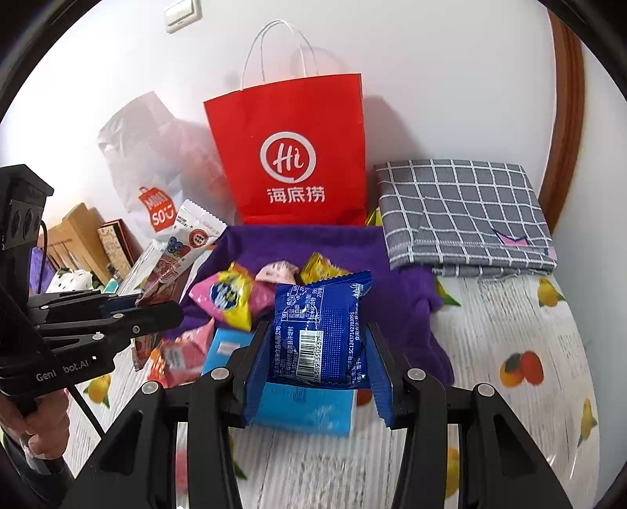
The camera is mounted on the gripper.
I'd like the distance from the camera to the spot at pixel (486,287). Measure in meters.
~0.309 m

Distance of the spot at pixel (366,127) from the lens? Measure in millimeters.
~394 mm

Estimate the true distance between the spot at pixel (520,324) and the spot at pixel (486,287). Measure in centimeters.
~8.4 cm

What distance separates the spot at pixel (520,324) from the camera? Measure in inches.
~9.9 in

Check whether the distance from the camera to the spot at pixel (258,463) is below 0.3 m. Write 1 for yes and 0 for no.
1

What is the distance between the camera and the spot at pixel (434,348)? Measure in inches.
~9.3 in

